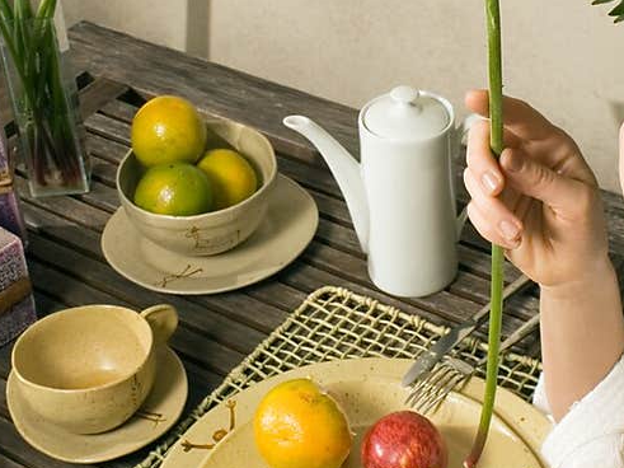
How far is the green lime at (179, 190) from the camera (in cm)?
138.2
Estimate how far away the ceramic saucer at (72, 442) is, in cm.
119.6
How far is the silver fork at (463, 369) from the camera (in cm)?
120.4
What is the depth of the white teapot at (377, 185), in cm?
131.3
